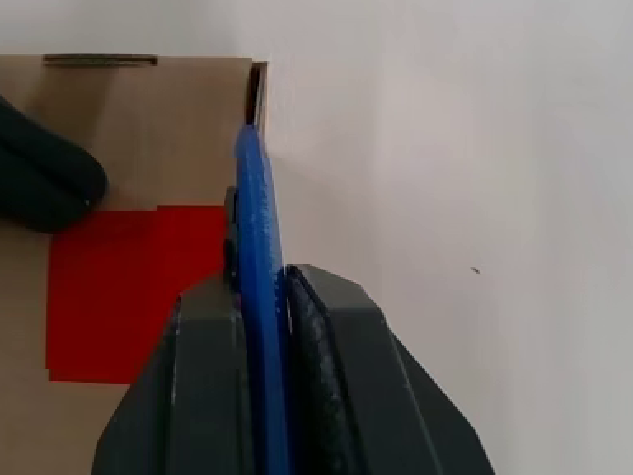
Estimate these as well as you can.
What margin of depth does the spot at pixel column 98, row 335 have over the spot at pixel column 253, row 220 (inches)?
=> Approximately 1.8 in
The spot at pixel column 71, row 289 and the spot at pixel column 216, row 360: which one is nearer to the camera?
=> The spot at pixel column 216, row 360
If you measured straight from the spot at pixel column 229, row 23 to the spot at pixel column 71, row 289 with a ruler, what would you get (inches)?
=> Approximately 6.2 in
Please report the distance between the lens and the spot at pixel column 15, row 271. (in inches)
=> Approximately 5.8 in
